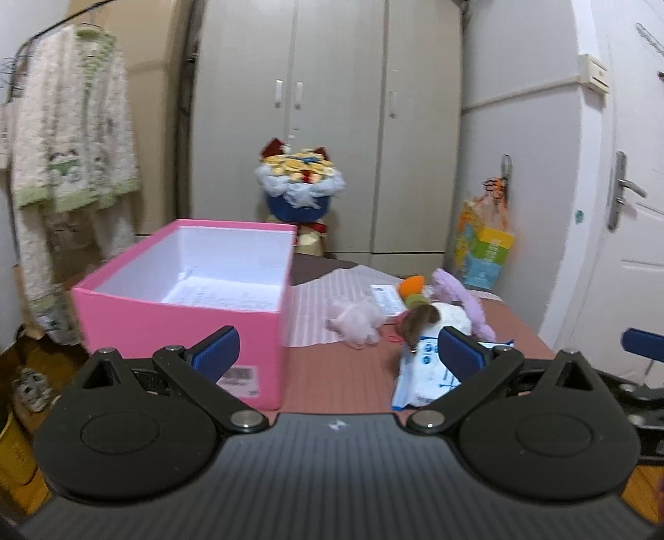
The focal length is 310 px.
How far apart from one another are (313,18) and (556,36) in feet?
2.758

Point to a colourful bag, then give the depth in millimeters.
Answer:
(483, 249), 843 millimeters

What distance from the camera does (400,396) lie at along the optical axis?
0.280 m

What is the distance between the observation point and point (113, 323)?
218mm

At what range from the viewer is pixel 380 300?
0.453 m

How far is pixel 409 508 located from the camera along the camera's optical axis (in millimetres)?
36

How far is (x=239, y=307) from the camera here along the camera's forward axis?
43.3 cm

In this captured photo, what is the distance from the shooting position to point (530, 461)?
0.041m

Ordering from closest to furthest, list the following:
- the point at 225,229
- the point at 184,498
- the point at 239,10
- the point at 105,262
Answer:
the point at 184,498 → the point at 225,229 → the point at 239,10 → the point at 105,262

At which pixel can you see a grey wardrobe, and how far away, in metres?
(332, 124), 1.054 metres

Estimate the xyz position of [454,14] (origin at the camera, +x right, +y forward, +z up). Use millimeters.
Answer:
(515, 959, 1041)

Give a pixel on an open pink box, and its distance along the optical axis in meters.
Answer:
(182, 307), 0.217 meters

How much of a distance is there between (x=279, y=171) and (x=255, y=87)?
15.79 inches

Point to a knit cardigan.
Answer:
(70, 137)

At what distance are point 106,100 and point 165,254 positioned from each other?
2.862 feet

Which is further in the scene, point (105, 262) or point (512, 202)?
point (105, 262)

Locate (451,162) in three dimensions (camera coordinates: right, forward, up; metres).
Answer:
(0.479, 1.179, 0.386)

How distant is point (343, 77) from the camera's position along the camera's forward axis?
3.293ft

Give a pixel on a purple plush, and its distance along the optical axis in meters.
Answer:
[461,290], 0.356 meters

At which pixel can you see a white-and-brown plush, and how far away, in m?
[439, 317], 0.306 m

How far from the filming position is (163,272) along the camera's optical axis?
1.376ft

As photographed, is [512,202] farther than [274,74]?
No

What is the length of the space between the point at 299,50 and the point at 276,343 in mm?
1082
